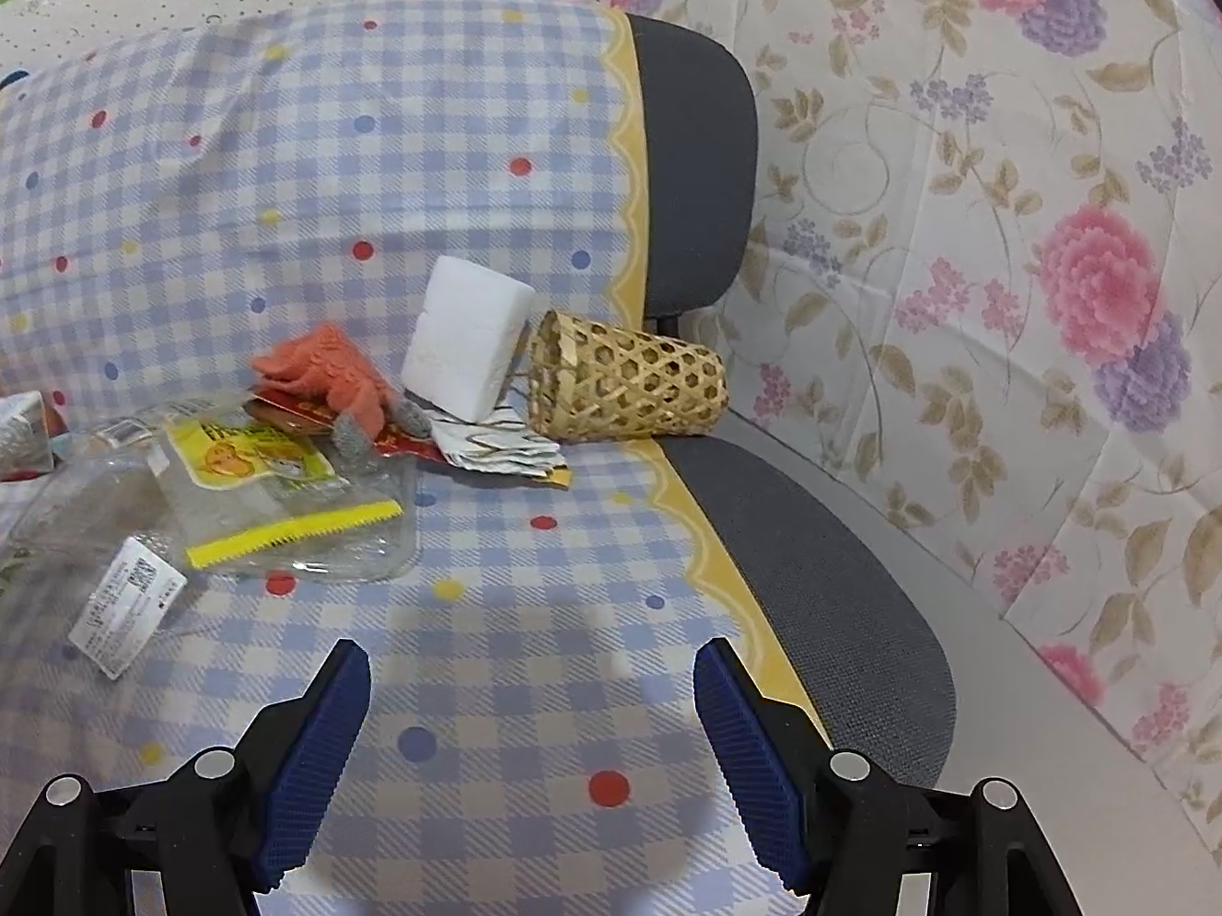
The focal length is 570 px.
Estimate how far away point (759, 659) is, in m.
0.239
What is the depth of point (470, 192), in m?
0.361
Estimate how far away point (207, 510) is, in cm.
23.1
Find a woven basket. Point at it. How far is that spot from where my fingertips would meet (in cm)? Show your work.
Where the fingertips would meet: at (533, 662), depth ≈ 12.9 cm
Woven basket: at (597, 378), depth ≈ 36.1 cm
Forward = object depth − fingertip depth = 36.1 − 12.9 = 23.2 cm
Right of the fingertips ≈ 4.3 cm
Down from the fingertips ≈ -11.9 cm
Straight-line distance = √(forward² + right² + down²) = √(23.2² + 4.3² + (-11.9)²) = 26.4 cm
